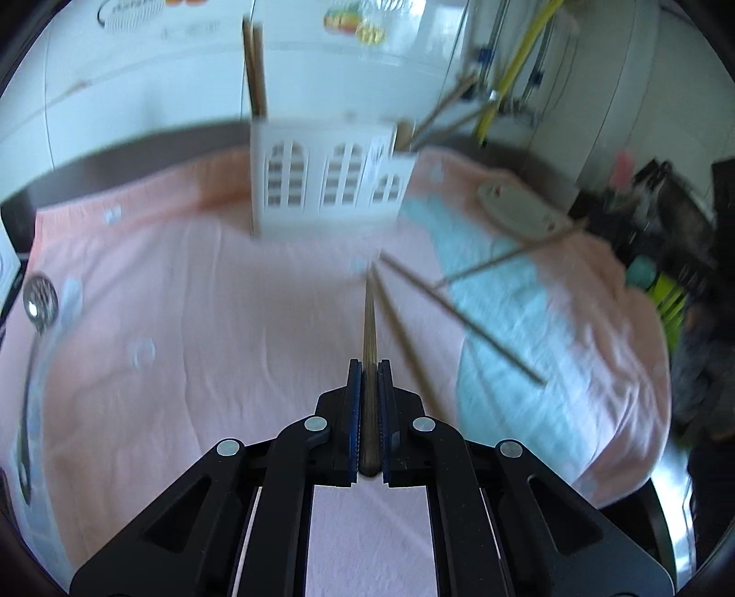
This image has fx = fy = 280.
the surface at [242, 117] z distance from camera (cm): 30.9
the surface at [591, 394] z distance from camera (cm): 24.5
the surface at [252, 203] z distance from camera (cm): 27.8
